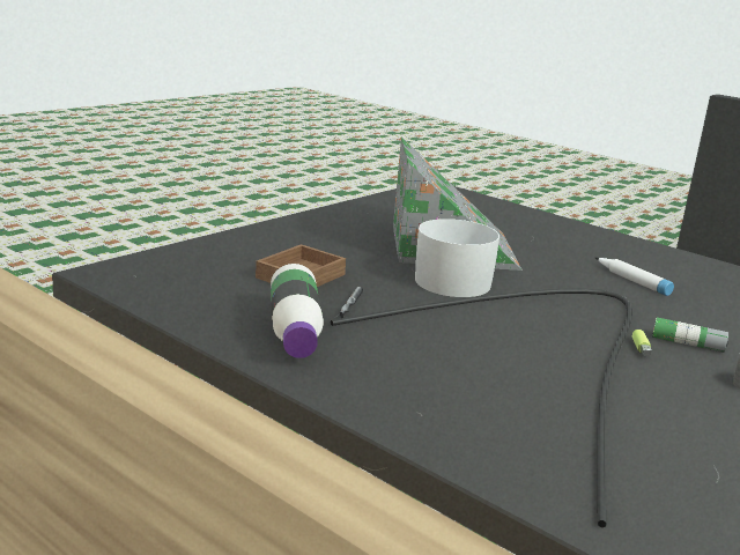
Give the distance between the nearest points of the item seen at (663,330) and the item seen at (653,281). 4.5 inches.
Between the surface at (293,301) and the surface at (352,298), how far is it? 5.0 inches.
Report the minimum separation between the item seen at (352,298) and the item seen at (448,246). 2.9 inches.
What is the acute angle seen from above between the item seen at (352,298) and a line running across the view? 76 degrees.
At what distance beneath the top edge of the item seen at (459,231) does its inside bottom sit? 2.2 inches.
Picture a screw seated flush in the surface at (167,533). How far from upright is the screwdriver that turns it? 90 degrees.
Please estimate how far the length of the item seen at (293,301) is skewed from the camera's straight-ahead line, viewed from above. 9 degrees.
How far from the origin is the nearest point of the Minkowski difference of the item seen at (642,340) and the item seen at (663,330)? 0.5 inches.
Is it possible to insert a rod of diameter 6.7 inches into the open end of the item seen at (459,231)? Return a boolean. False
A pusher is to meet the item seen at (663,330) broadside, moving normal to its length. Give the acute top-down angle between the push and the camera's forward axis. 22 degrees.
